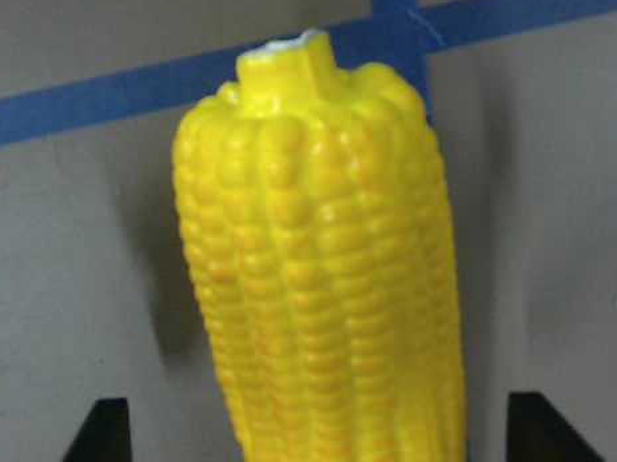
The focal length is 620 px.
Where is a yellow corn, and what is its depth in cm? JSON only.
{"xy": [311, 187], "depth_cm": 9.7}
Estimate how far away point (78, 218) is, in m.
0.143
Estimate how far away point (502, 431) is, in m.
0.175
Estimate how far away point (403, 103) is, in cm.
10.6
